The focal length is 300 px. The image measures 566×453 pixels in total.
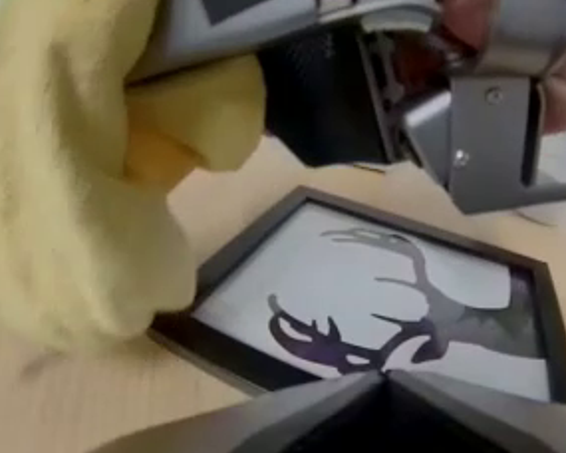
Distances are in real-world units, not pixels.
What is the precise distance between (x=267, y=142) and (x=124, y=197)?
0.813ft

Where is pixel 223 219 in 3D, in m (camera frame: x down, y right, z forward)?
(-0.005, -0.044, 0.226)

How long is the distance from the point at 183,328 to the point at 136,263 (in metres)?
0.04

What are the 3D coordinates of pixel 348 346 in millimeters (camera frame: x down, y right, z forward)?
(55, 28, 129)

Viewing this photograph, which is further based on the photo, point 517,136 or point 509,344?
point 509,344

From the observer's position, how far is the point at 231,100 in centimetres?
12.1

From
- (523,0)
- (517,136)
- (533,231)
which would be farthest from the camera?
(533,231)

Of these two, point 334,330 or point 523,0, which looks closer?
point 523,0

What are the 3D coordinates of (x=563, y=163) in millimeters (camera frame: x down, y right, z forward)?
(-57, 234, 179)

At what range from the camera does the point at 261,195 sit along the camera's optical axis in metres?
0.25

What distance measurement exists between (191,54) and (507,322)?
193 mm

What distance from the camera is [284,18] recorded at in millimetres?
84

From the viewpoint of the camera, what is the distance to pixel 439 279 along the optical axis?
0.521 feet

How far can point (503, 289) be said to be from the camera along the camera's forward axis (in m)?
0.15

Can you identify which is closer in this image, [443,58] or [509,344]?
[443,58]

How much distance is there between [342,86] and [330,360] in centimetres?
11.8

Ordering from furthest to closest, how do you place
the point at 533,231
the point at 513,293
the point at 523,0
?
the point at 533,231, the point at 513,293, the point at 523,0

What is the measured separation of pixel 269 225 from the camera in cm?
19.8

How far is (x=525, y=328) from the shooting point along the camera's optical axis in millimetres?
123

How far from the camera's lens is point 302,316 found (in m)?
0.14

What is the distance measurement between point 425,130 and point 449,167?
1.8 cm

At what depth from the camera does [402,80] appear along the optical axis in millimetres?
111

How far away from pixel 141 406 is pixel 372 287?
12.5cm
